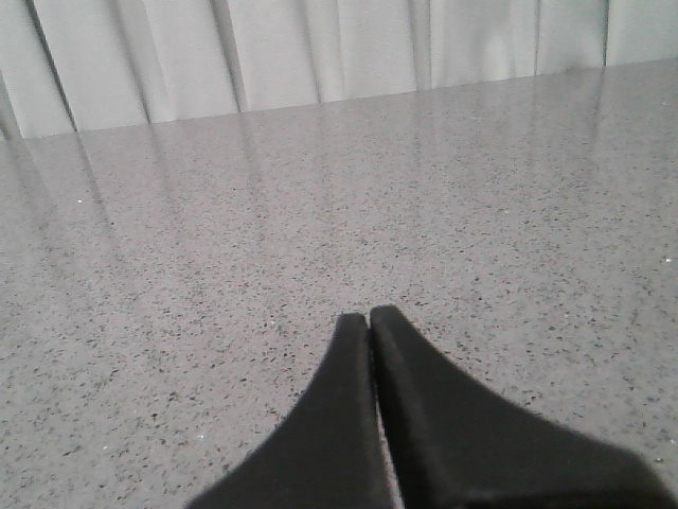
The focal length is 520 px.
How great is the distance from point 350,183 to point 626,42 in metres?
0.489

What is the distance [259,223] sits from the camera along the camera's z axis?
0.407 m

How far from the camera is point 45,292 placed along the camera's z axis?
348mm

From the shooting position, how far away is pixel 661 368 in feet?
0.763

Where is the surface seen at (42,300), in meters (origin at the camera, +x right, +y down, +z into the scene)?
(-0.183, 0.044, 0.338)

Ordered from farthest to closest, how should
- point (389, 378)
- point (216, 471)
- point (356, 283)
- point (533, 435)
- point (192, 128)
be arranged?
point (192, 128) > point (356, 283) > point (216, 471) > point (389, 378) > point (533, 435)

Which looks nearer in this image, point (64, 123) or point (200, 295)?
point (200, 295)

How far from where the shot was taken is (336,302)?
300mm

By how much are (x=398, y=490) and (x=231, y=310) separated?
0.862 ft

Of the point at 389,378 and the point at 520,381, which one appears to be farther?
the point at 520,381

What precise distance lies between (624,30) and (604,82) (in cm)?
9.1

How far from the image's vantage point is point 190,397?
24.6 cm

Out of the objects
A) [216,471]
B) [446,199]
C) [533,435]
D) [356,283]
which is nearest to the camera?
[533,435]

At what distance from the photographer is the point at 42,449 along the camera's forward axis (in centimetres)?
22.7

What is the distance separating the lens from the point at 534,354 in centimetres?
24.8

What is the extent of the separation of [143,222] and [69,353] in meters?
0.168

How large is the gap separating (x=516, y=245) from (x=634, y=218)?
86 mm

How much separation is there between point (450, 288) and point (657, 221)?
159 millimetres

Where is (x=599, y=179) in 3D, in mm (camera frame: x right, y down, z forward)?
(213, -41, 414)

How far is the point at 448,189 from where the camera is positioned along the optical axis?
0.427m

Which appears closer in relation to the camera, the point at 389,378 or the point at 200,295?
the point at 389,378

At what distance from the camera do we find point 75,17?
2.196ft

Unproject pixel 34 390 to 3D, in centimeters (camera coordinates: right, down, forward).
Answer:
(-14.6, 7.8, 26.1)
